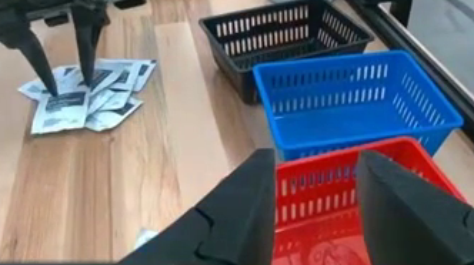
Query: If you guide a person facing the camera toward the red basket at (324, 245) by clock directions, with 12 straight ahead, is it closer to 9 o'clock or 3 o'clock?
Result: 9 o'clock
Query: Is a right pan the correct fix for the red basket at (324, 245) being off-centre?
Result: yes
Query: Where, right or left, would the white packet at (62, 113) be in a left-right mirrored copy of the picture?
Result: right
